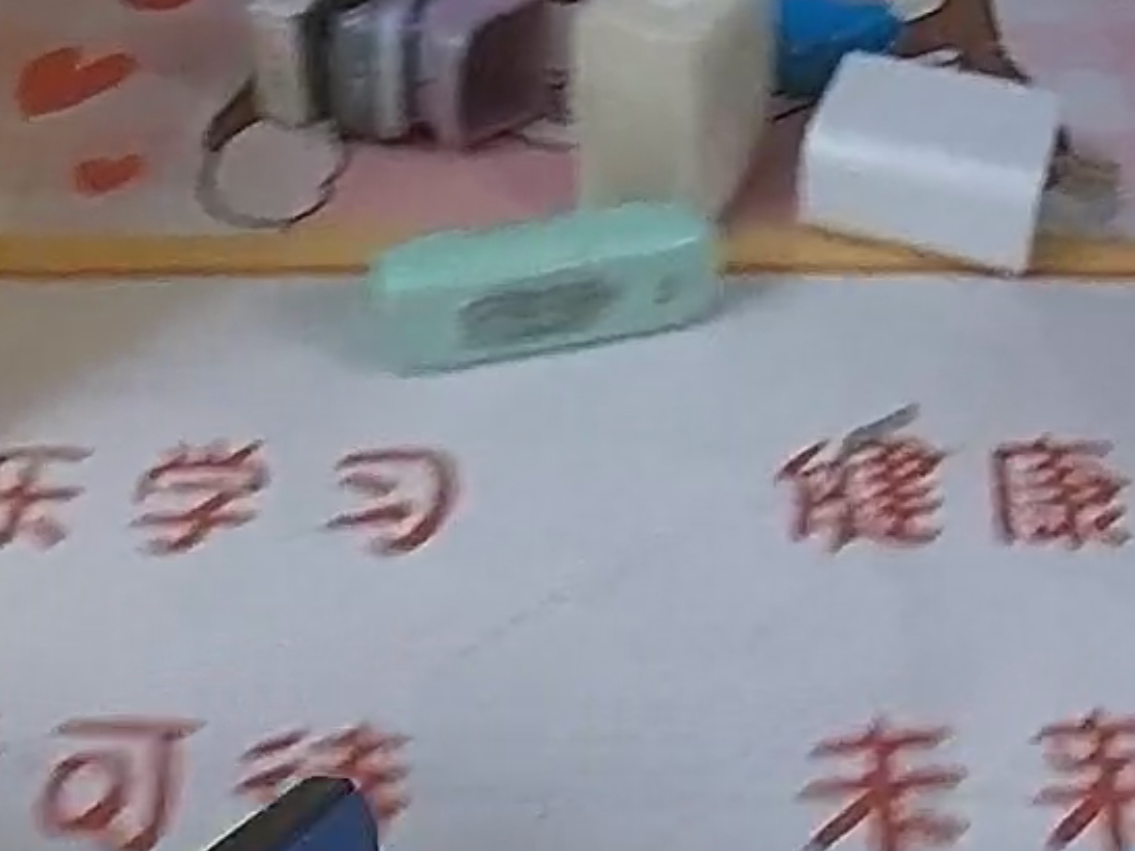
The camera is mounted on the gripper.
[request] From which side should air be blown at the white charger block at column 930, row 158 to move it toward the photo's middle, right or left?
[reply] right
[request] In standard pixel coordinates, does the cream block at column 677, row 75 have a larger x-coordinate than the white charger block at column 930, row 158?
[reply] no
